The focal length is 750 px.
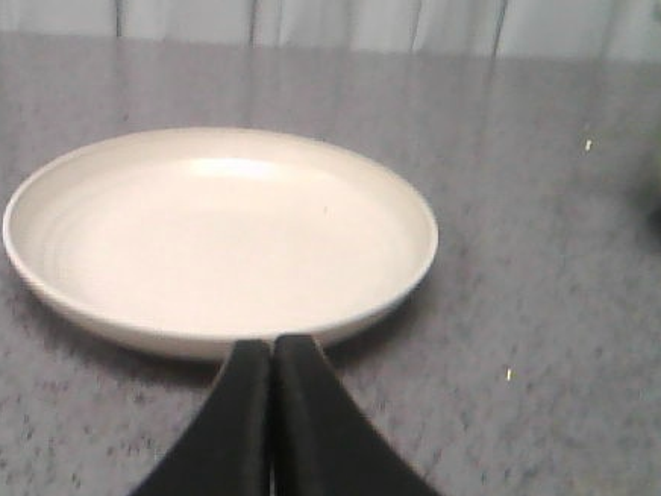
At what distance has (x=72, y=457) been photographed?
248 millimetres

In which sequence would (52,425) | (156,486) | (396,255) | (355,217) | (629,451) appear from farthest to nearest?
(355,217) → (396,255) → (629,451) → (52,425) → (156,486)

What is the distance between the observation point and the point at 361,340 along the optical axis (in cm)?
31.8

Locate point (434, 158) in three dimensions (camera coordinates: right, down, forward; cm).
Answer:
(6.9, -6.0, 50.8)

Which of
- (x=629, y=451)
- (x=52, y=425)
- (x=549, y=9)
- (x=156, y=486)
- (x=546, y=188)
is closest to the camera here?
(x=156, y=486)

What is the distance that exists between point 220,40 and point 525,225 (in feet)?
1.35

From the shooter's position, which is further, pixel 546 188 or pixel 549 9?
pixel 549 9

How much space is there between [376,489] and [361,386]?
21.7 centimetres

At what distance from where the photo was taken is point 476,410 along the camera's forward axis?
0.951 feet

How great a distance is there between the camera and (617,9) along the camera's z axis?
29.79 inches

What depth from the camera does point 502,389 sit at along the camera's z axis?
303 millimetres

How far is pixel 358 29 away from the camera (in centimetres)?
74.0

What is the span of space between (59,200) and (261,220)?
0.332 feet

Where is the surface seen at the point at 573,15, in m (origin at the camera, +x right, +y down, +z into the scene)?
(0.234, -0.225, 0.745)

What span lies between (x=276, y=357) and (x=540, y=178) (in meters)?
0.41

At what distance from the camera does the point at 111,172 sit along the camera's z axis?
0.40 metres

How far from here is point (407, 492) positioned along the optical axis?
7.8cm

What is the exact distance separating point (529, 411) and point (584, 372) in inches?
1.53

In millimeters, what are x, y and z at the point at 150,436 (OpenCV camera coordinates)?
(-61, 64, 260)

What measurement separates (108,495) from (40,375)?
0.07m

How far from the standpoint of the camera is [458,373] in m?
0.31

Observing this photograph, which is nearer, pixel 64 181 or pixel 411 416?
pixel 411 416
